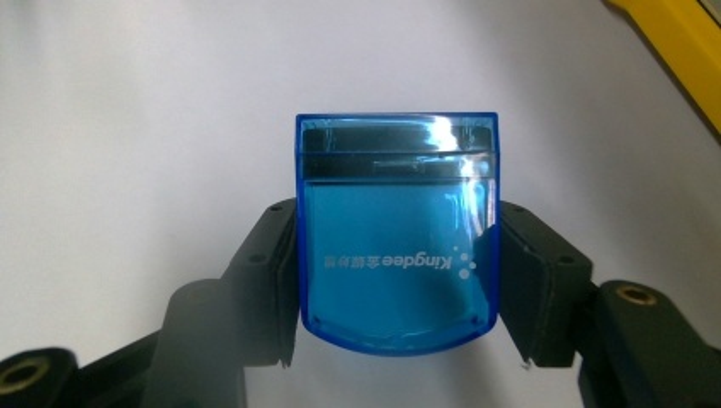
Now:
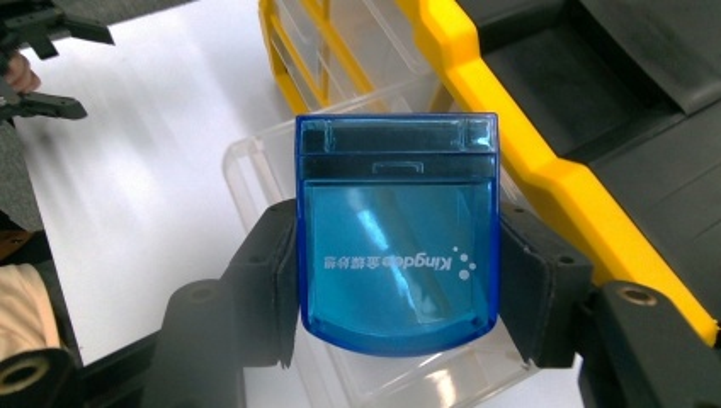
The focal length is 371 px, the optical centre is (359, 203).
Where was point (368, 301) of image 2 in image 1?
moved
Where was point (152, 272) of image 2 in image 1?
[152, 216]
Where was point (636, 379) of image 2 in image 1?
on the gripper
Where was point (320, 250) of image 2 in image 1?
moved
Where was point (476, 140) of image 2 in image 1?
moved
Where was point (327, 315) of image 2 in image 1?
moved
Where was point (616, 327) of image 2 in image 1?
on the gripper
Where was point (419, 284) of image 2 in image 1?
moved
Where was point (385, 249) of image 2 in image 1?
moved
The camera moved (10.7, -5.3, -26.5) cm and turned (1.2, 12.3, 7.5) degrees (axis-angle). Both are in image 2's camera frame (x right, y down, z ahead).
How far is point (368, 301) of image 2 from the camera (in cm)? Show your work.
Match in image 1: it moved, so can't triangulate
Estimated depth ≈ 7.7 cm
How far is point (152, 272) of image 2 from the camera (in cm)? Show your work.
Match in image 1: (152, 216)
Lens distortion: small
Without the rotation = (152, 216) rotated by (-1.2, -12.3, -7.5) degrees = (36, 264)
Disparity in x = 36 - 152 = -116 px
Pixels from centre = 36 - 359 = -323 px
Depth = (focal length * move right - pixels from centre * move ahead) / disparity = (371 * 10.7 - (-323) * (-26.5)) / (-116) = (3969.7 - 8559.5) / (-116) = -4589.8 / (-116) = 39.6 cm
